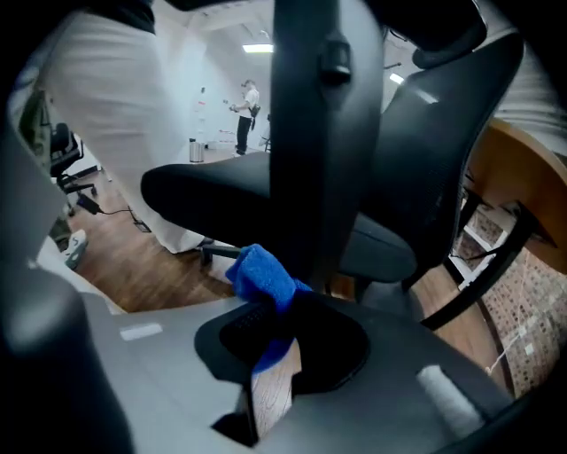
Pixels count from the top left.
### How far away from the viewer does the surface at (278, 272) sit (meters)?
0.099 meters

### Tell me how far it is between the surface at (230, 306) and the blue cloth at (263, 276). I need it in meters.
0.031 meters

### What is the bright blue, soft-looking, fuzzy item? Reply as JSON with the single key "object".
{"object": "cloth"}

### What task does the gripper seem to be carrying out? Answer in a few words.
Wiping down an office chair

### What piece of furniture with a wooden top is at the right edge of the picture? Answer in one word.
Table

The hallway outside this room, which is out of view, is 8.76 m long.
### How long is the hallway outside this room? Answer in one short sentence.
The hallway is 8.76 m long.

